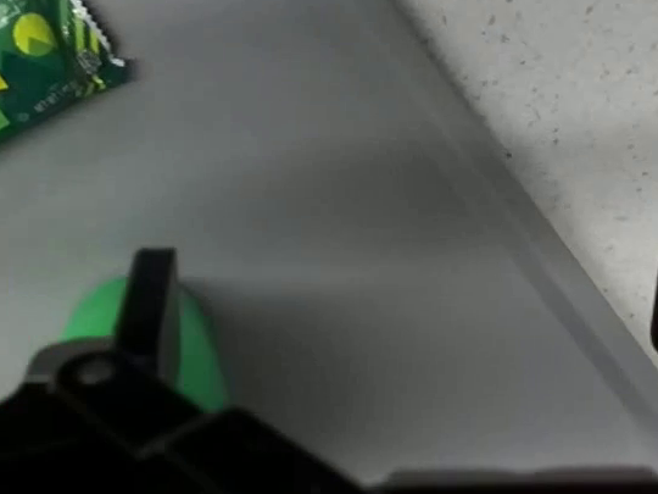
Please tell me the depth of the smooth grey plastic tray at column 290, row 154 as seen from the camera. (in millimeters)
~335 mm

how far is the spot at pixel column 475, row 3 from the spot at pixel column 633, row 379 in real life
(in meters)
~0.183 m

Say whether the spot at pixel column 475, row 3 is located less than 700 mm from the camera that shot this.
yes

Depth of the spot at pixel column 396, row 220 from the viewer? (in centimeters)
~35.2 cm

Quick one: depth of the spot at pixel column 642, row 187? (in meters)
~0.365 m

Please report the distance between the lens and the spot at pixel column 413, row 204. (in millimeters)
~350 mm

